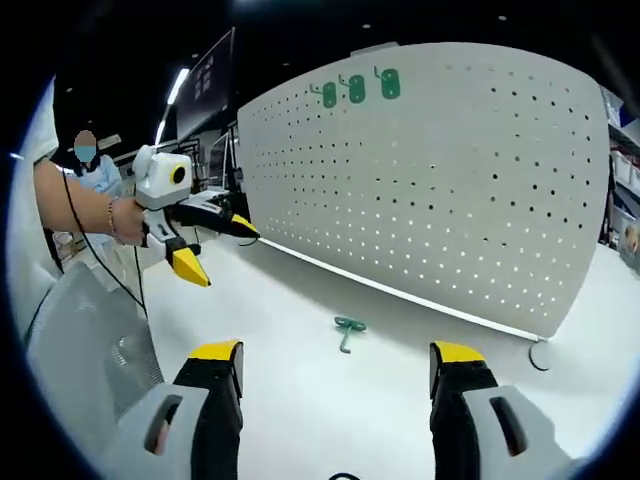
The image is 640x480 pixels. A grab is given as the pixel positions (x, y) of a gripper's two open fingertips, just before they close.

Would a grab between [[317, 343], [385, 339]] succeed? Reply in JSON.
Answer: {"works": false, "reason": "slips"}

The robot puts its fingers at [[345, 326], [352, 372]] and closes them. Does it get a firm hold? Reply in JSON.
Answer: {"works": false, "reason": "finger_hits_object"}

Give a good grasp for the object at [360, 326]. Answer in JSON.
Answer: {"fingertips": [[324, 320], [377, 334]]}

